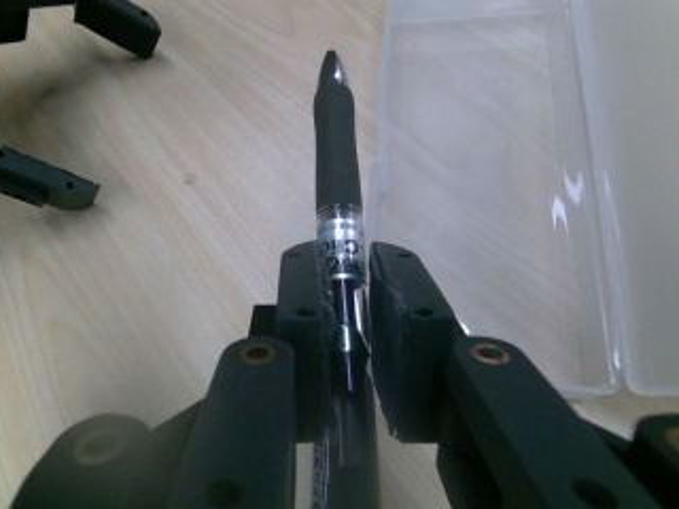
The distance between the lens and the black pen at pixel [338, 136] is 11.3 centimetres.
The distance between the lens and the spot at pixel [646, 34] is 20.1 centimetres.
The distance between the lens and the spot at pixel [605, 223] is 16.7 centimetres.
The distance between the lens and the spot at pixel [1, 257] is 19.8 centimetres.
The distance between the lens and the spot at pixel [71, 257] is 19.3 centimetres.
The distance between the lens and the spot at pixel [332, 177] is 10.4 centimetres.
